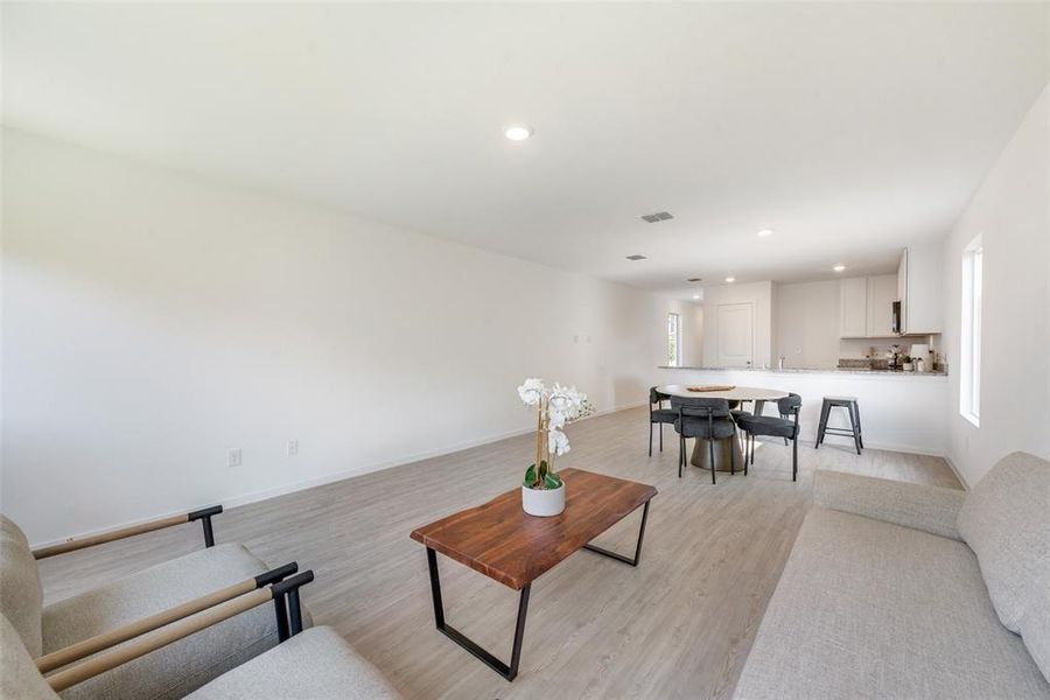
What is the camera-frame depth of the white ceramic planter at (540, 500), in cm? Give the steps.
Edges: (521, 500), (565, 500)
Actual size across the view ~ 20.6 cm
Size in pixels = 565 - 521 = 44 px
Focal length ~ 410 px
Distance from the camera = focal length * actual size / size in pixels = 410 * 20.6 / 44 = 192.0 cm
